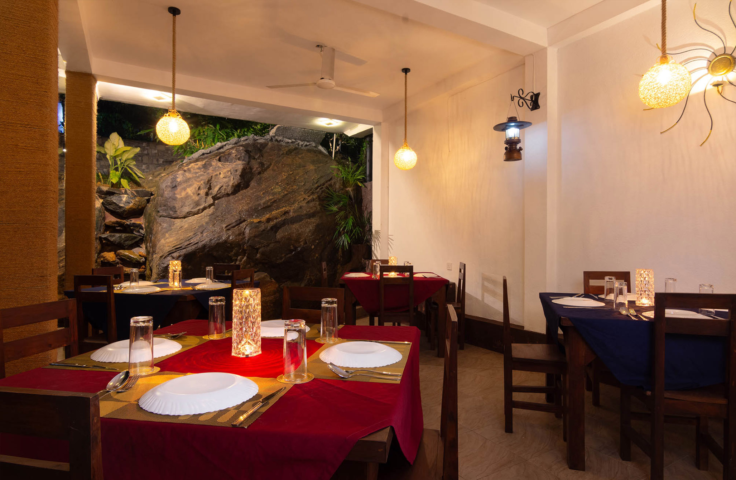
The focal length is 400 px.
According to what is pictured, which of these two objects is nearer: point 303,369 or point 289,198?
point 303,369

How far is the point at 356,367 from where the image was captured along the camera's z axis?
4.45 feet

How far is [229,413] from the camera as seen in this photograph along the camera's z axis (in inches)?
39.5

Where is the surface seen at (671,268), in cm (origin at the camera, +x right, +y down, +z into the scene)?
(241, 22, 317)

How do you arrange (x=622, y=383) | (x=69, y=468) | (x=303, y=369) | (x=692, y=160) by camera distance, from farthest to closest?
(x=692, y=160), (x=622, y=383), (x=303, y=369), (x=69, y=468)

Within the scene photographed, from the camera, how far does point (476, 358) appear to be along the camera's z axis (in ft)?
14.0

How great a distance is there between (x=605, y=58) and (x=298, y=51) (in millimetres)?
3134

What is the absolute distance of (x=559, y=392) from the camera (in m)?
2.66

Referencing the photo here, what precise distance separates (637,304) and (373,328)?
70.8 inches

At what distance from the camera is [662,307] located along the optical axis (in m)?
1.86

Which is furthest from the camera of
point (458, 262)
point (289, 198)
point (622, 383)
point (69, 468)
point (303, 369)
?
point (289, 198)

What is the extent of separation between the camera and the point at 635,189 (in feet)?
11.3

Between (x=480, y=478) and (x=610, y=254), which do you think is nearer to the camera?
(x=480, y=478)

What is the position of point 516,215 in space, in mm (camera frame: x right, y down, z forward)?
(1683, -278, 4527)

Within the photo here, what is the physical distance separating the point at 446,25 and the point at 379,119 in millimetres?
3032

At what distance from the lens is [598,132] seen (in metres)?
3.70

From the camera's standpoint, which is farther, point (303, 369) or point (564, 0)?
point (564, 0)

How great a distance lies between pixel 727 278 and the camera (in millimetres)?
2881

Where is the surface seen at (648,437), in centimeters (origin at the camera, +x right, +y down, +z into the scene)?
(177, 125, 252)

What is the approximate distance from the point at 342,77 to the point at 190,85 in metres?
2.00

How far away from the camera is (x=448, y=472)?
1215 mm

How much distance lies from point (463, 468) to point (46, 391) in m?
2.12

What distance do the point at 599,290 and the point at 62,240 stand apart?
23.7ft
